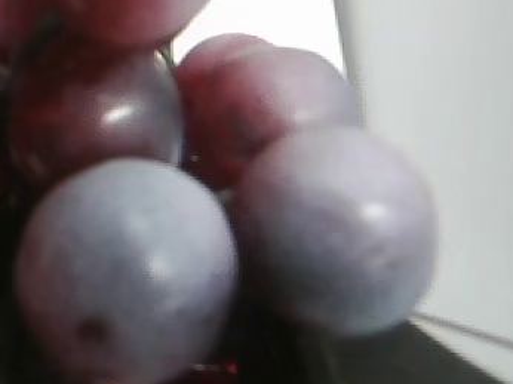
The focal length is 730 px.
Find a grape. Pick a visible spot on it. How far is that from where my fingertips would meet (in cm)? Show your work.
Where the fingertips would meet: at (150, 239), depth ≈ 12.1 cm
Grape: at (334, 209), depth ≈ 7.3 cm
Forward = object depth − fingertip depth = 7.3 − 12.1 = -4.8 cm
Right of the fingertips ≈ 1.9 cm
Down from the fingertips ≈ -1.3 cm
Distance = √(forward² + right² + down²) = √((-4.8)² + 1.9² + (-1.3)²) = 5.3 cm
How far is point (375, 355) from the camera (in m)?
0.071
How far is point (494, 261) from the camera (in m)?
0.421
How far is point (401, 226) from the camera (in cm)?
7.3
